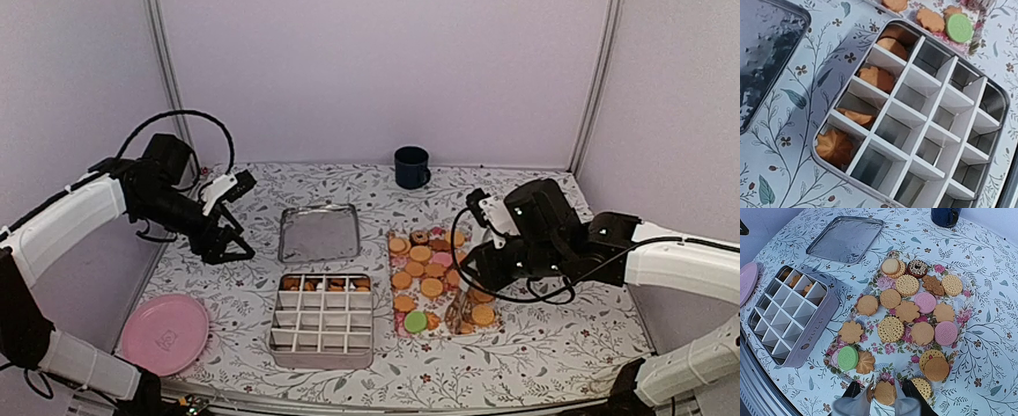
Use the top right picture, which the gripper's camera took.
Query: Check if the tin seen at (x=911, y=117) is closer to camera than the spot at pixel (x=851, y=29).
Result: Yes.
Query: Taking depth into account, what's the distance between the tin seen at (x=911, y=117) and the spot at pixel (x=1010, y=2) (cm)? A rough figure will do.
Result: 36cm.
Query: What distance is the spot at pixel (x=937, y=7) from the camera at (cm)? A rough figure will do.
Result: 37cm.
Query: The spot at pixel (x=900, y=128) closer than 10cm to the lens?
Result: No.
